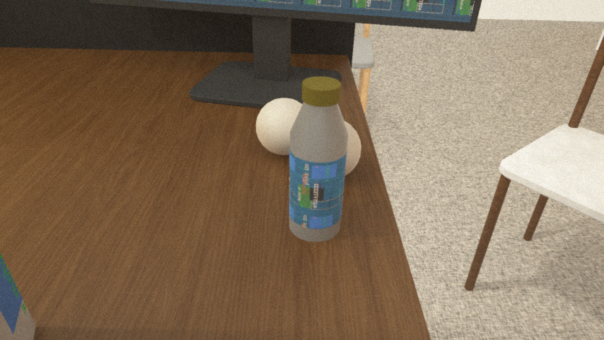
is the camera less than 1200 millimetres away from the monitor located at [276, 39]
yes
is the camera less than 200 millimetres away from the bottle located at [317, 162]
no
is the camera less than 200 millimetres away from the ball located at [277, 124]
no
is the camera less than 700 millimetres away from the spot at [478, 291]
no
